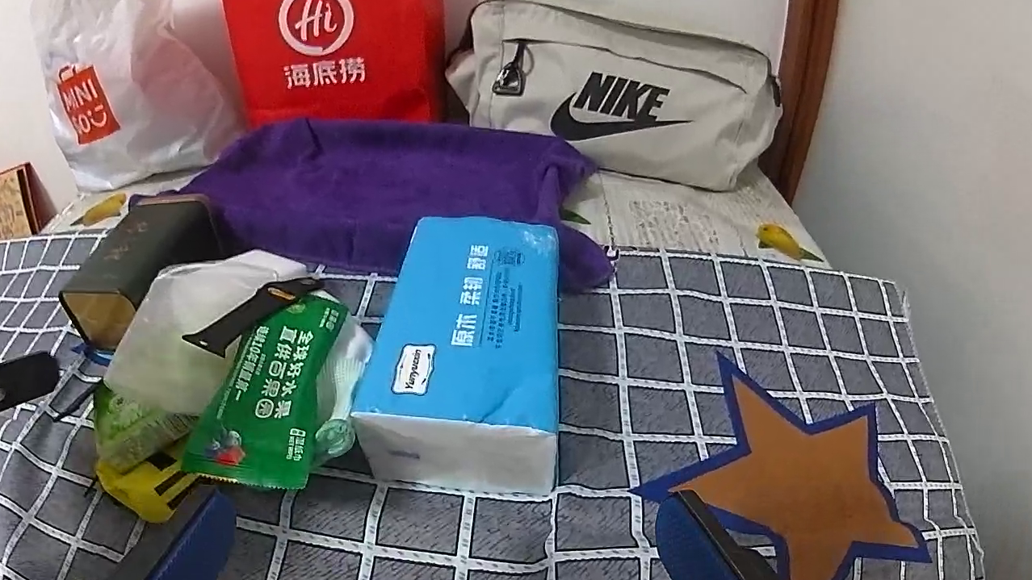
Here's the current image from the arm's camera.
> In a swap of the green wet-wipe pack at (253, 435) and the beige Nike pouch, is the beige Nike pouch's trip across the image toward the left or right? Answer in JSON.
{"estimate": "left"}
> Suppose I flip the picture like a mirror. Where does the beige Nike pouch land relative to the green wet-wipe pack at (253, 435): right or left? Answer in JSON.
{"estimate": "left"}
> If a spotlight sweeping sideways lit the green snack packet at (132, 431) first and then the blue tissue pack at (455, 402), which way was it moving, left or right? Answer in JSON.
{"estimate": "right"}
> If the robot must leave behind whichever item appears nearer the bottom of the photo, which of the green snack packet at (132, 431) or the beige Nike pouch does it take? Answer in JSON.
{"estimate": "the beige Nike pouch"}
> Hooking the purple towel at (312, 191) and towing it rightward across the picture would take it which way, away from the centre or toward the centre? Answer in JSON.
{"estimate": "toward the centre"}
